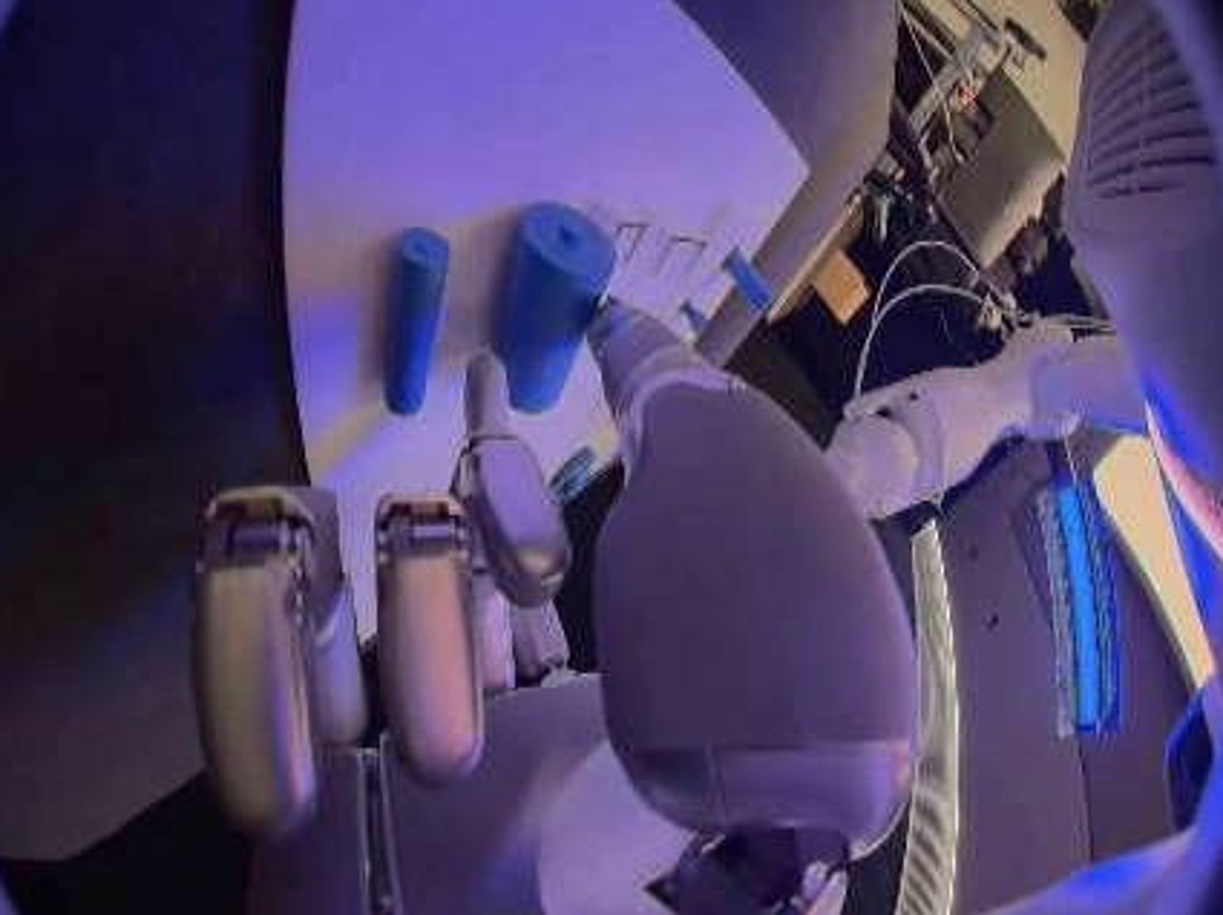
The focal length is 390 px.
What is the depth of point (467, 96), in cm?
7.8
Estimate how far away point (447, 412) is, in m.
0.168
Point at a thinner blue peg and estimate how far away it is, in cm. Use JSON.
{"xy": [415, 317], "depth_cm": 9.5}
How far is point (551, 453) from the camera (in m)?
0.314
